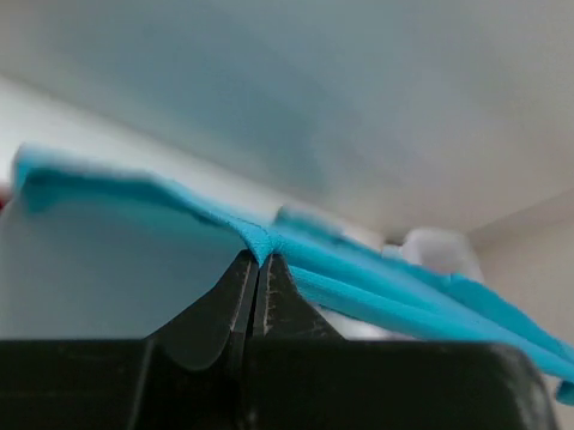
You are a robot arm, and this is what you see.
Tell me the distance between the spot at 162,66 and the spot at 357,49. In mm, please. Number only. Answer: 208
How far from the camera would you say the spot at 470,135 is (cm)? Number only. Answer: 66.8
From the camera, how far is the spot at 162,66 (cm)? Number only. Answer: 49.2
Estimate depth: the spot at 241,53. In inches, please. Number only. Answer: 19.2
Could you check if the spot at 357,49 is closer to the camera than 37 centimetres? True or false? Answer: False
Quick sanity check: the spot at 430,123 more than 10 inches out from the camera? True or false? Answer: True
